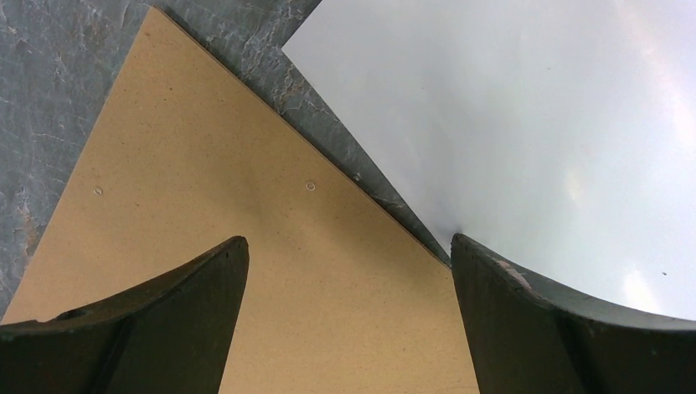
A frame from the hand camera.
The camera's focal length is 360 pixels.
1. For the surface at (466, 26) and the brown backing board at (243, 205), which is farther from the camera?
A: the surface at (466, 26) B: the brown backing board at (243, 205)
B
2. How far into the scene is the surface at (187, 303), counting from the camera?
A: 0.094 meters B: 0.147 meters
A
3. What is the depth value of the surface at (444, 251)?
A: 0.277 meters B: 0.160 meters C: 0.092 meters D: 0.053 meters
B
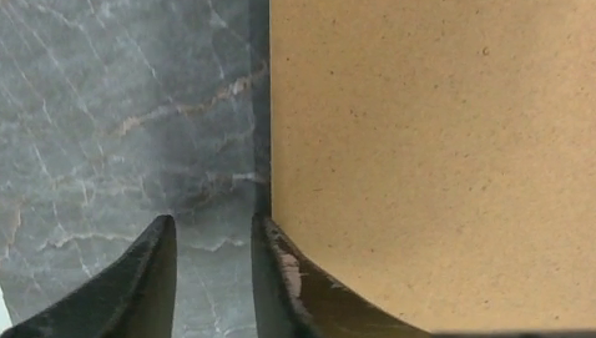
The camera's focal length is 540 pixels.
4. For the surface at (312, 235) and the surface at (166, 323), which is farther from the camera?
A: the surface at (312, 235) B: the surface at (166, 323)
A
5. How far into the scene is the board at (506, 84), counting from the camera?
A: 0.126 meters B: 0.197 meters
A
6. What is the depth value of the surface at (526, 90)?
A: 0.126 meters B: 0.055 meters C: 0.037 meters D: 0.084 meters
A
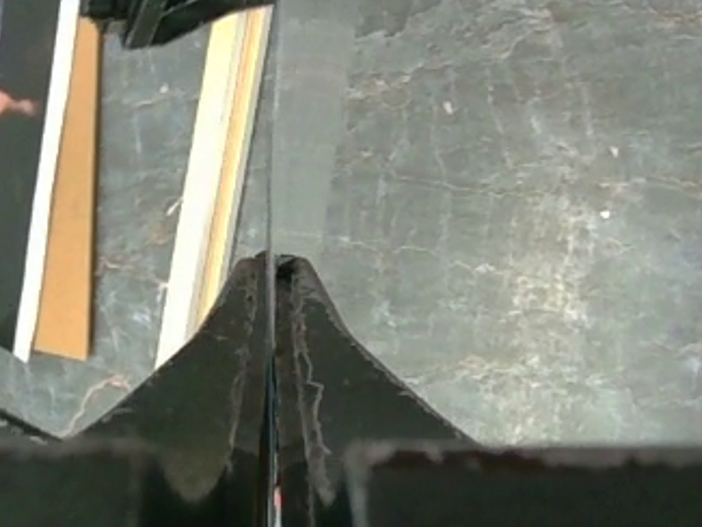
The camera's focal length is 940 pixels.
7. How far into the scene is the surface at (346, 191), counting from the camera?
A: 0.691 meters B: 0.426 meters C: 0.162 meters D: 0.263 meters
B
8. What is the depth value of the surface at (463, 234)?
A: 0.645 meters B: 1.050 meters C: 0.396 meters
C
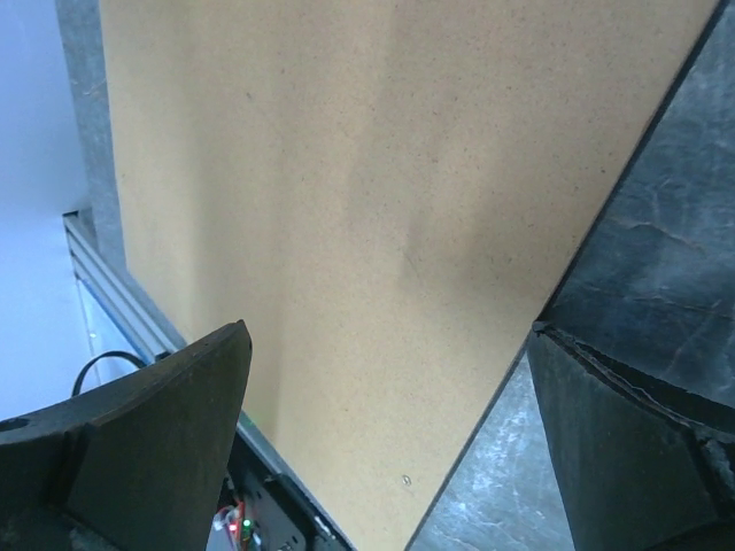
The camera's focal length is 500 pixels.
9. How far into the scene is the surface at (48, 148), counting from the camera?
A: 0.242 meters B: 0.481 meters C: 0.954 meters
B
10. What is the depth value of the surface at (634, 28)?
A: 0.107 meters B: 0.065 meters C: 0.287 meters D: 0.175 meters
A
